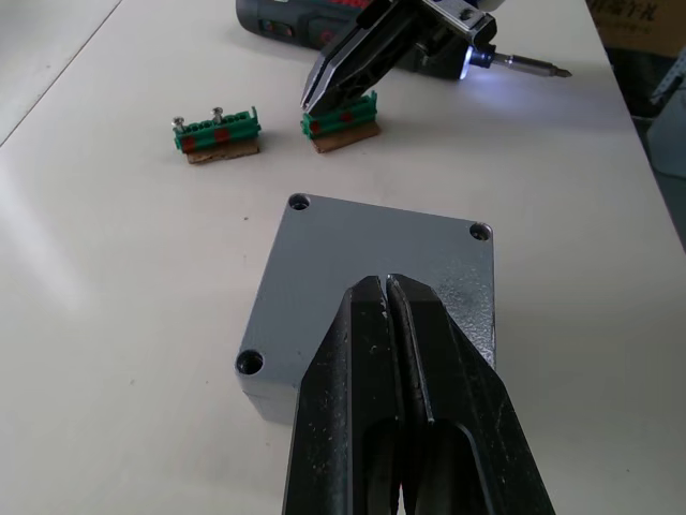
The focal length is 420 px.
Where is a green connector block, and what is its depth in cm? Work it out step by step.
Pixel: (360, 112)
Endpoints: (303, 129), (375, 105)
Size in the image = sqrt((375 - 303)^2 + (129 - 105)^2) = 76 px
Real size ≈ 4.6 cm
Depth = focal length * real size / size in the image = 420 * 4.6 / 76 = 25.4 cm
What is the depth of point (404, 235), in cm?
14.5
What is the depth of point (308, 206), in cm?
15.3
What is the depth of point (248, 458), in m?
0.158
